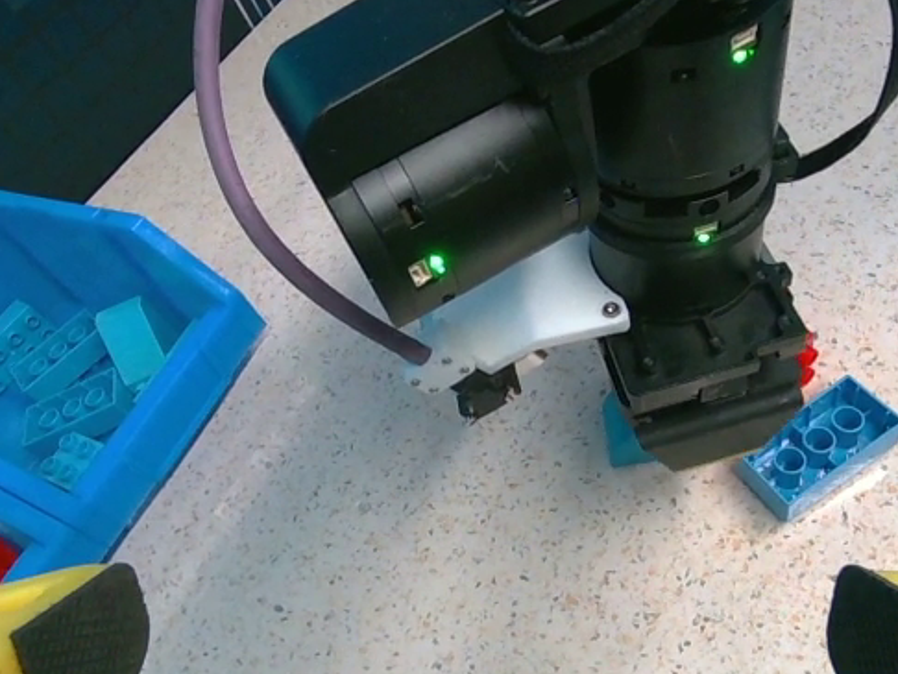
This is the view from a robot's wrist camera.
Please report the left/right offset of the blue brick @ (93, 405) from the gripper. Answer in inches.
Left: 9.6in
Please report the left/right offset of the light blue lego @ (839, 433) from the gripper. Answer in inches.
Right: 6.0in
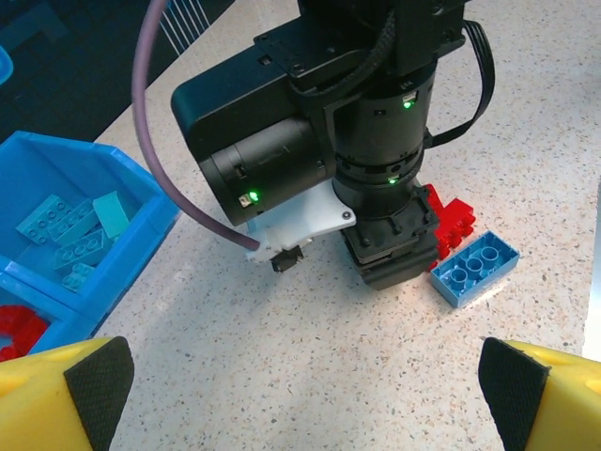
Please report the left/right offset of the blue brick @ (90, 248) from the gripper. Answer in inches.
Left: 9.9in
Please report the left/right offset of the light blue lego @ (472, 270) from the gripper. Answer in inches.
Right: 5.3in
